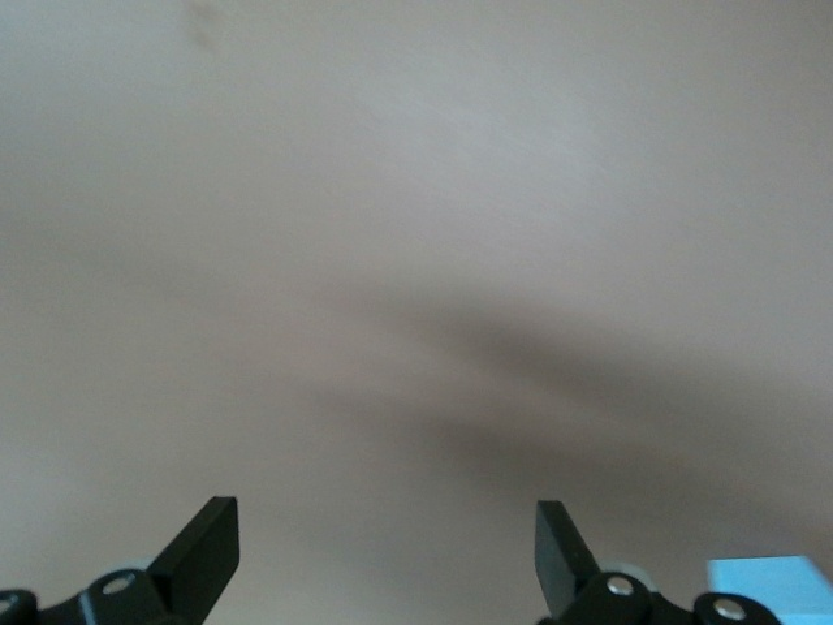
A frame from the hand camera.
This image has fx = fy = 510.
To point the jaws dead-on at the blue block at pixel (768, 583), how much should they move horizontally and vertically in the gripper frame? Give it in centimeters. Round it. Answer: 26 to the right; 15 down
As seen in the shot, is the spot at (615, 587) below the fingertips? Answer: yes
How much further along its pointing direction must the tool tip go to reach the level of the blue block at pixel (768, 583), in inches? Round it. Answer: 7
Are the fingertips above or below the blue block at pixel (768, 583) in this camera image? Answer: above
